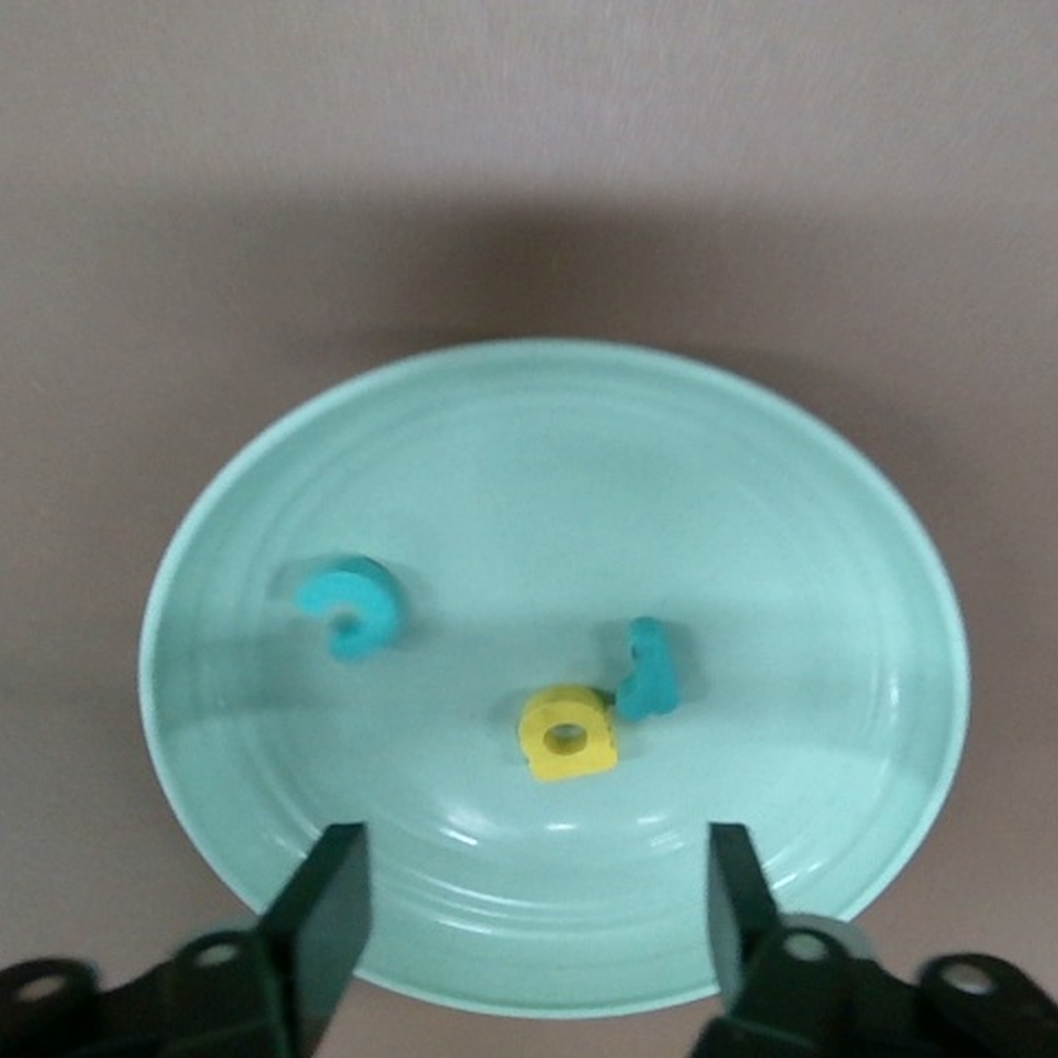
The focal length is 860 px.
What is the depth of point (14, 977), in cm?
10.3
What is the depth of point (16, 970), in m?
0.104
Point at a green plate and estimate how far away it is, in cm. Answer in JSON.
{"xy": [541, 378], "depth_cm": 18.2}
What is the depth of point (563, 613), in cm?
21.7
